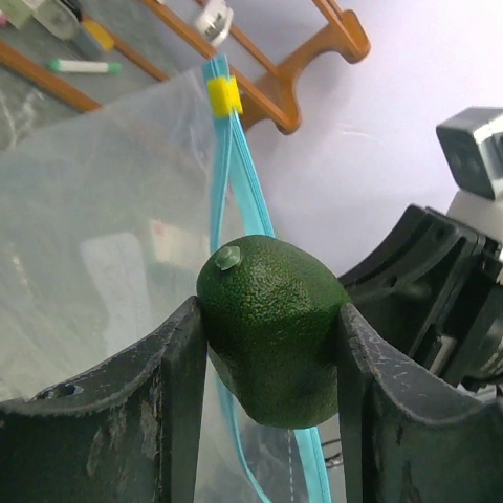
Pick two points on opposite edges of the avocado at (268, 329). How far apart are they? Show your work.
True span ≈ 5.6 cm
Edges: (258, 422), (278, 240)
Apparent span = √((278 - 258)² + (422 - 240)²) = 183 px
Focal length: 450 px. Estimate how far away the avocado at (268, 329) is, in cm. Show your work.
Depth = focal length · true span / apparent span = 450 · 5.6 / 183 = 13.8 cm
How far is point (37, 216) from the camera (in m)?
0.436
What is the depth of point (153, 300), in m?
0.508
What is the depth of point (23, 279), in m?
0.396
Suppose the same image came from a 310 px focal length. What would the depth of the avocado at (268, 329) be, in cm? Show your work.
Depth = focal length · true span / apparent span = 310 · 5.6 / 183 = 9.5 cm
